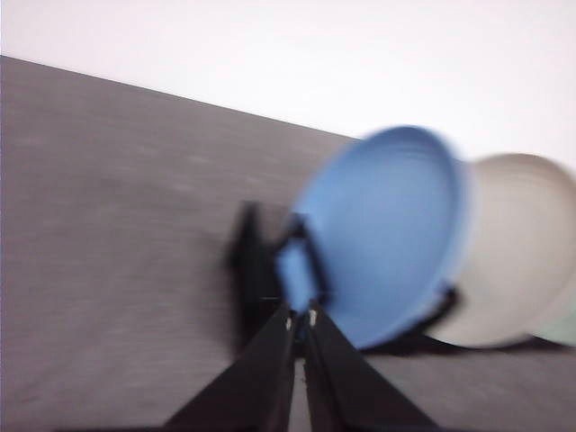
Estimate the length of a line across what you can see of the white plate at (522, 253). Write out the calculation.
Actual size ≈ 18.5 cm
Edges: (493, 343), (540, 157)
Size in pixels = √((540 − 493)² + (343 − 157)²) = 192 px
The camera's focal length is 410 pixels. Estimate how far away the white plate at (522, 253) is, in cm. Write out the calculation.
Depth = focal length × actual size / size in pixels = 410 × 18.5 / 192 = 39.5 cm
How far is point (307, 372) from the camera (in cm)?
10.6
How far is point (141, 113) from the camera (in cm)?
60.5
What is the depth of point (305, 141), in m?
0.717
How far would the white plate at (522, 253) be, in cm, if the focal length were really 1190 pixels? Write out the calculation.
Depth = focal length × actual size / size in pixels = 1190 × 18.5 / 192 = 114.7 cm
